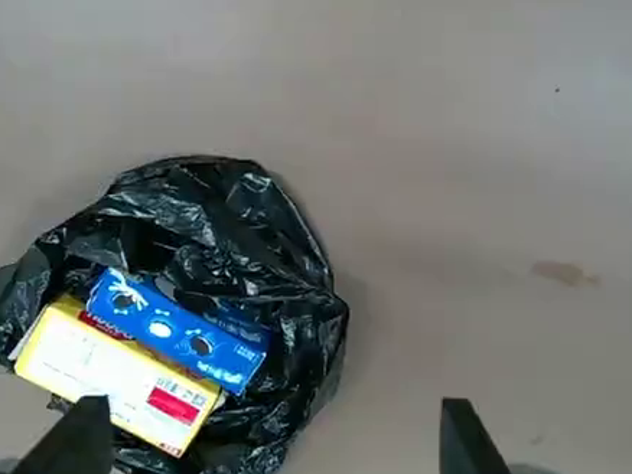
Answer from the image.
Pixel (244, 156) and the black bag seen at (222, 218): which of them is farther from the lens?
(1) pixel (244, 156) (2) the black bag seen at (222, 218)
(1)
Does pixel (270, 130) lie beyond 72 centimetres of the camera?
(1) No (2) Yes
(1)
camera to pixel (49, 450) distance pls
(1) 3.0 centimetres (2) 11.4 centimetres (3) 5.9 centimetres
(2)
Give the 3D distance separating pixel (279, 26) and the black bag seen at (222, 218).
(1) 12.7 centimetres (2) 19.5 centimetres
(2)
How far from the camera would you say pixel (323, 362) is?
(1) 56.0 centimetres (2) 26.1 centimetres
(1)
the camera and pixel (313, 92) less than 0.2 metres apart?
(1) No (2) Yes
(1)
